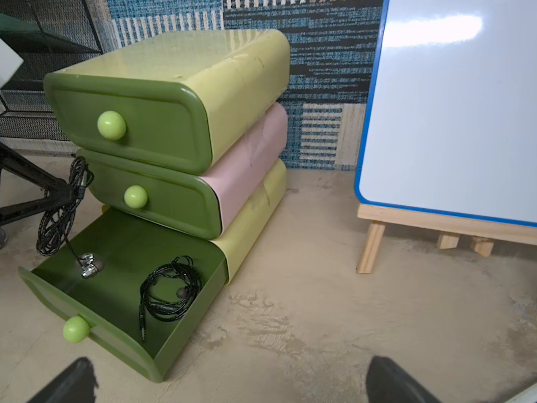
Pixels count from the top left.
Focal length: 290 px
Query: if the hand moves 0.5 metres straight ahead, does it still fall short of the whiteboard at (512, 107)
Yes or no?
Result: no
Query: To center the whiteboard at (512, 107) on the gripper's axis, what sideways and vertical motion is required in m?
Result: right by 0.25 metres, up by 0.05 metres
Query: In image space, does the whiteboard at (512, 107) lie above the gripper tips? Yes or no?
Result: yes
